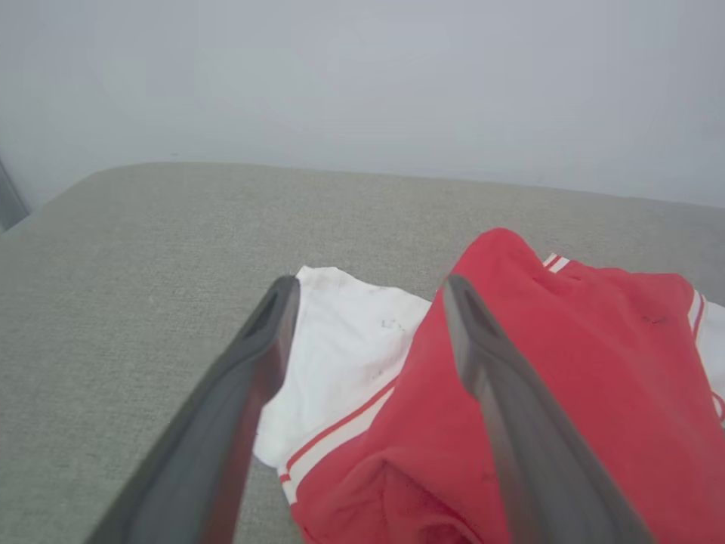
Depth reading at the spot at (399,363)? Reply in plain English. Somewhere near 236mm.
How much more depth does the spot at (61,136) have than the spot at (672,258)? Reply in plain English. 301mm farther.
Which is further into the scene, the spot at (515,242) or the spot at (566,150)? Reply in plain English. The spot at (566,150) is the more distant one.
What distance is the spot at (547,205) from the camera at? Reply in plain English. Around 407mm.
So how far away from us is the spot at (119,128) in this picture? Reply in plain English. It's roughly 619mm from the lens.
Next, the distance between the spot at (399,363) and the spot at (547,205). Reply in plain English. 287mm
